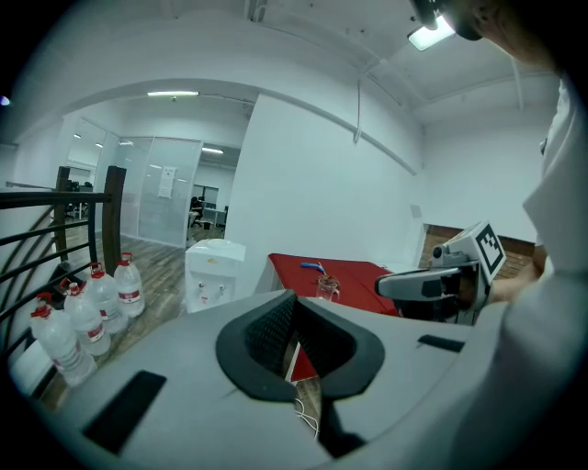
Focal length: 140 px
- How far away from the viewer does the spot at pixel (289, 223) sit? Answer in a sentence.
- The estimated depth of the spot at pixel (289, 223) from the camera is 3.9 ft.
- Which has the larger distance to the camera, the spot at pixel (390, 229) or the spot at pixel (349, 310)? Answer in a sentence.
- As for the spot at pixel (390, 229) and the spot at pixel (349, 310), the farther away is the spot at pixel (390, 229).
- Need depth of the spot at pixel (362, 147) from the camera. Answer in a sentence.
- In camera coordinates, the spot at pixel (362, 147) has a depth of 4.2 ft.
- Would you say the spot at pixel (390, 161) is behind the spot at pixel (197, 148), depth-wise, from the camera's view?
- no
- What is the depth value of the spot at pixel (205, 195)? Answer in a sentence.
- Looking through the camera, the spot at pixel (205, 195) is about 16.1 ft away.
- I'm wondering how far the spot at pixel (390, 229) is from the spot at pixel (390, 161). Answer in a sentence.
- The vector from the spot at pixel (390, 161) to the spot at pixel (390, 229) has a length of 2.9 ft.
